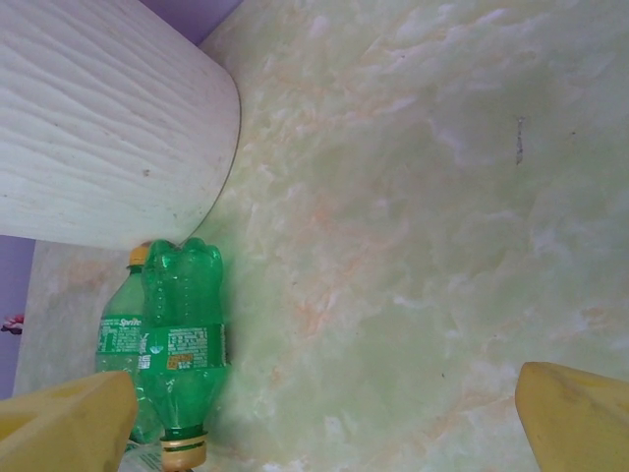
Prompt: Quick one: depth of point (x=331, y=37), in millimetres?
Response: Around 312 millimetres.

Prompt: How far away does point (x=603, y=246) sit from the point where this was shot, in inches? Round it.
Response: Maybe 7 inches.

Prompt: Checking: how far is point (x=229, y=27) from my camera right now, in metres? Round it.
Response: 0.42 metres, roughly.

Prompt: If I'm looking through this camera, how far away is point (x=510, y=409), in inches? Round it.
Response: Maybe 7 inches.

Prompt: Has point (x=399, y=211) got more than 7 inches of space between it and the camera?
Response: yes

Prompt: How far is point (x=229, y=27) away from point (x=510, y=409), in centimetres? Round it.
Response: 44 centimetres

